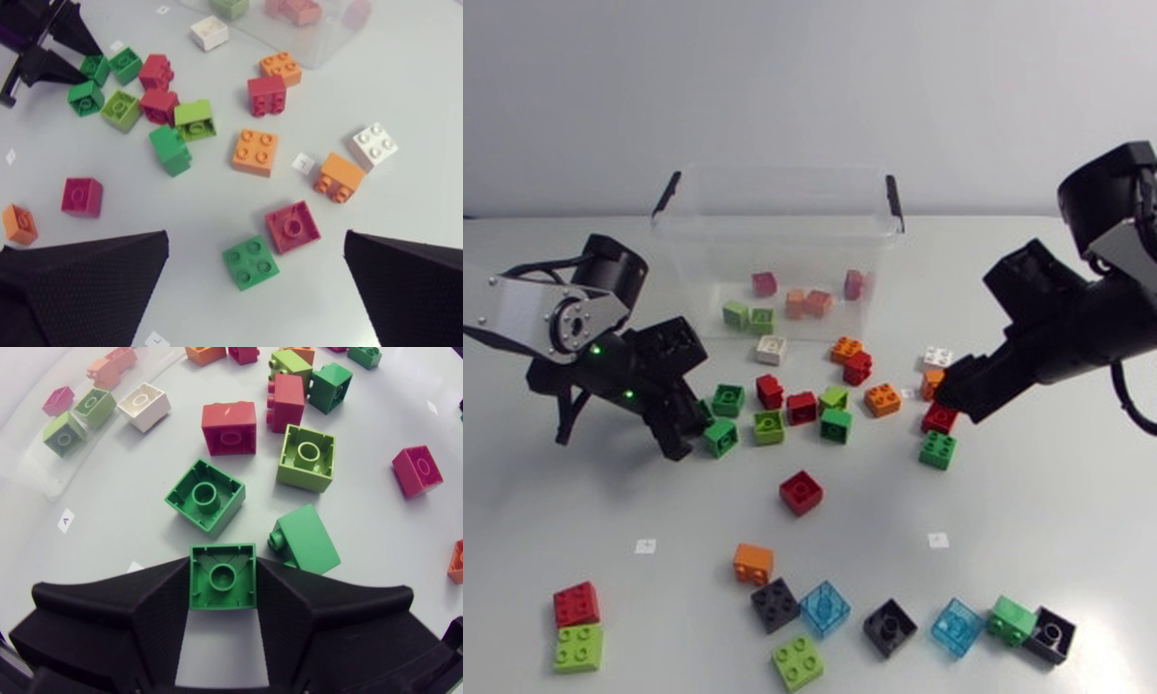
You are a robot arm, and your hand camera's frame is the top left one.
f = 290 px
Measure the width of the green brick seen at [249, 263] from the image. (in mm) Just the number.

32

